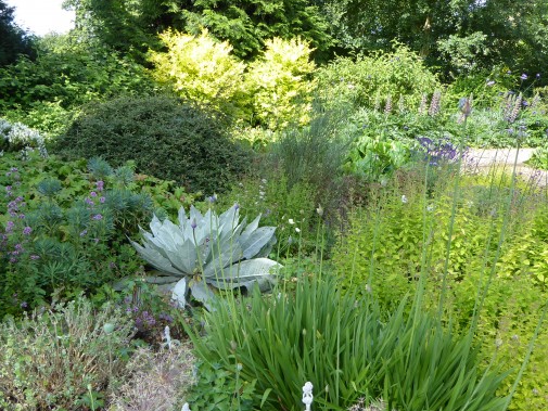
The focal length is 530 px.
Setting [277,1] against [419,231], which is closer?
[419,231]

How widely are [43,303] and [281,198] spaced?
2264mm

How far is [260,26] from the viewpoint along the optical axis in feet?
51.8

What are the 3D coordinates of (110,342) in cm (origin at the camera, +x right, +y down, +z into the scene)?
(-70, 58, 221)

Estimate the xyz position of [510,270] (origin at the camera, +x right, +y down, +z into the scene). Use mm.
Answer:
(1485, 412, 3341)

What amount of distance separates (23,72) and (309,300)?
1000 cm

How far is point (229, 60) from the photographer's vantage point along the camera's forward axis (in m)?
13.2

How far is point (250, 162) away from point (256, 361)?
179 inches

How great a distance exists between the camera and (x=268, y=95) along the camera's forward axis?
1393cm

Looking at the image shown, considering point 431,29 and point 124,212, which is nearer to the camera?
point 124,212

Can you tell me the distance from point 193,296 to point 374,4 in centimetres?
1755

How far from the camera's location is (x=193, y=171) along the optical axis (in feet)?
20.0

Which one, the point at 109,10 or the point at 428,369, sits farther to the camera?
the point at 109,10

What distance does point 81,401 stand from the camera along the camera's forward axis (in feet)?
7.03

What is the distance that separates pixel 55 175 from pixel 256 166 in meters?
2.32

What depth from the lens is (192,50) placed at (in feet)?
41.7

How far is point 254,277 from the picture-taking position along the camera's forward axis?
3403 millimetres

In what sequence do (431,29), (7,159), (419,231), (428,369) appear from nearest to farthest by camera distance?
1. (428,369)
2. (419,231)
3. (7,159)
4. (431,29)

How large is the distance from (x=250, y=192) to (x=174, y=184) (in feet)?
3.97

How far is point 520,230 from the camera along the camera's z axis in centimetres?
339

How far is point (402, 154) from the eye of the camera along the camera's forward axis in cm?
712

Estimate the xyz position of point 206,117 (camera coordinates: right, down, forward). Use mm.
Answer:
(-872, -1129, 6825)

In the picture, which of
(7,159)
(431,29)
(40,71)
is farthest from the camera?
(431,29)
